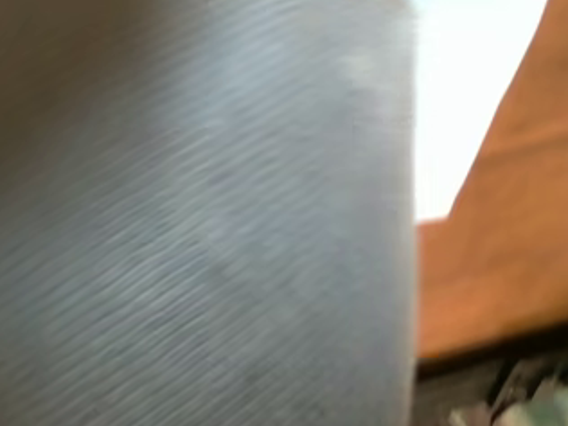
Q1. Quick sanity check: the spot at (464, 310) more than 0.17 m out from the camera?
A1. yes

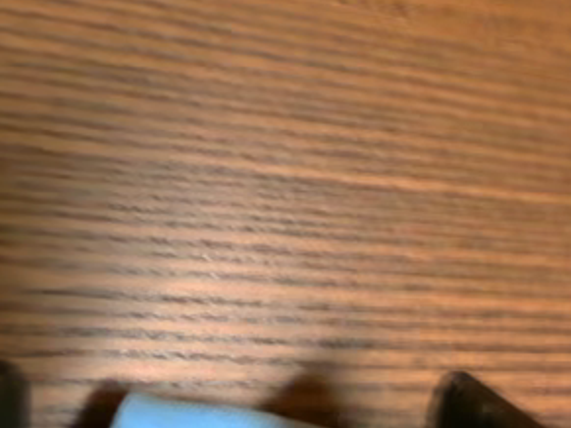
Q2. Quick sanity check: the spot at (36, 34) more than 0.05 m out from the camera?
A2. yes

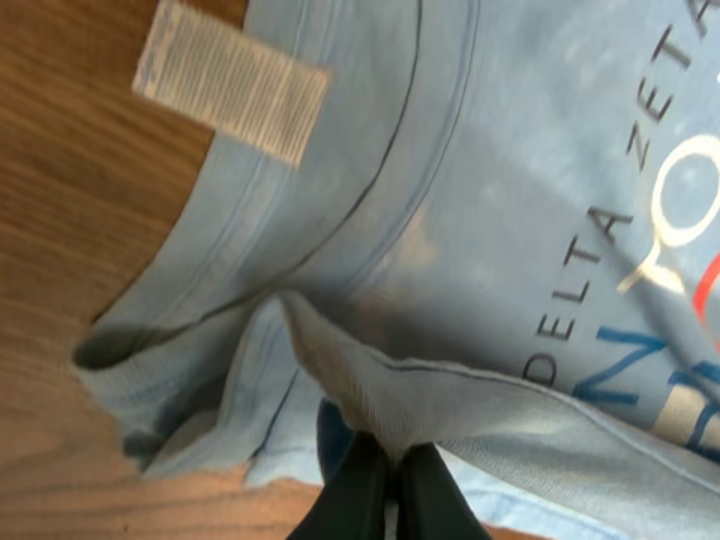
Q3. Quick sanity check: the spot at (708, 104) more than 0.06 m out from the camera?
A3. yes

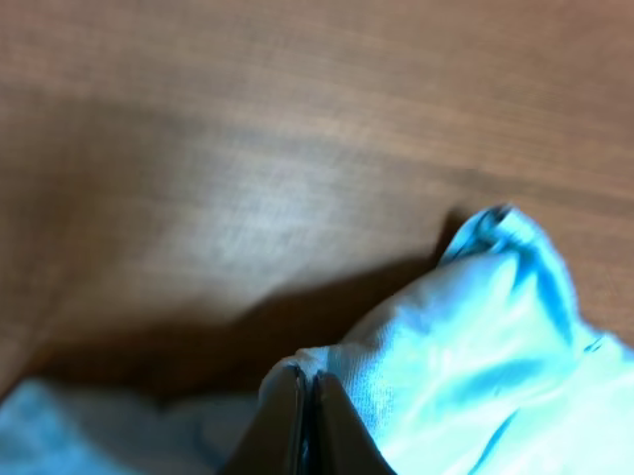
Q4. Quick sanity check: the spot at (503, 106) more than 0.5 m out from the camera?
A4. no

